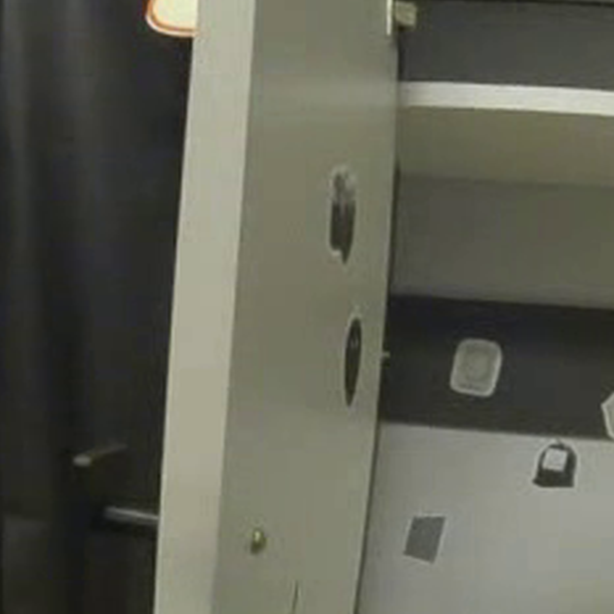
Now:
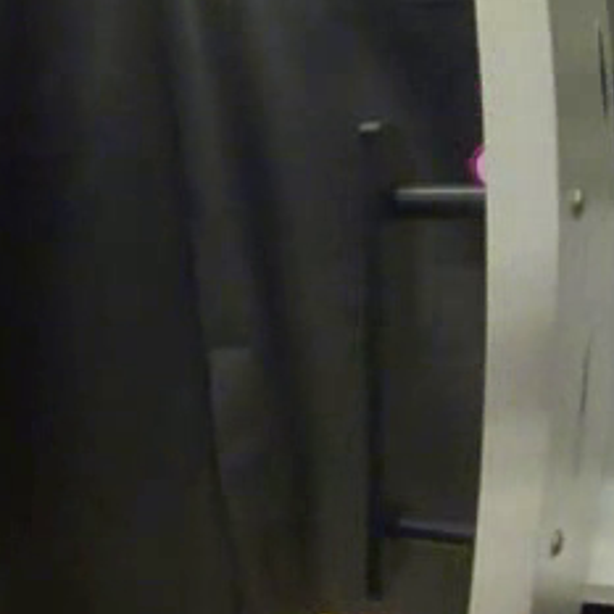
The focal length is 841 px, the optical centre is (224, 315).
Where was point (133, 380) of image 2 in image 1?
out of view
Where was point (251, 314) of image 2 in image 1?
[46, 479]
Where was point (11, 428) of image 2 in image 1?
out of view
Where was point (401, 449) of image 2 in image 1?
out of view
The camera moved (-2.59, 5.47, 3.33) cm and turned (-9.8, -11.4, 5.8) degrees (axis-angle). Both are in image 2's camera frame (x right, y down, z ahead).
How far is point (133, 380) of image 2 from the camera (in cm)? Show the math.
Match in image 1: out of view, so can't triangulate
Depth ≈ 74.3 cm
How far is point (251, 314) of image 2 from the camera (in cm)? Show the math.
Match in image 1: (46, 479)
Lens distortion: too large to triangulate
Depth ≈ 84.7 cm
